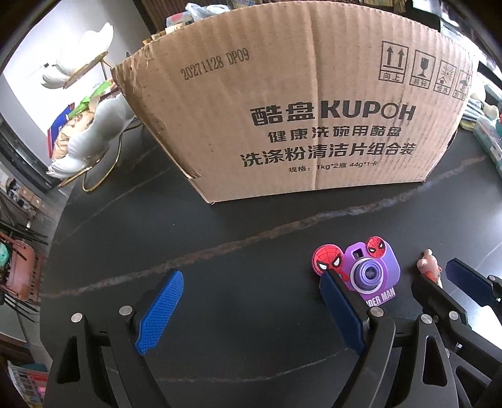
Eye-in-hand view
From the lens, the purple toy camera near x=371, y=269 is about 4.2 in away.
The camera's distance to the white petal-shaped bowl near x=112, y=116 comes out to 7.9 in.
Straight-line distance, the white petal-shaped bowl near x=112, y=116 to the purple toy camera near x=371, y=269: 13.8 in.
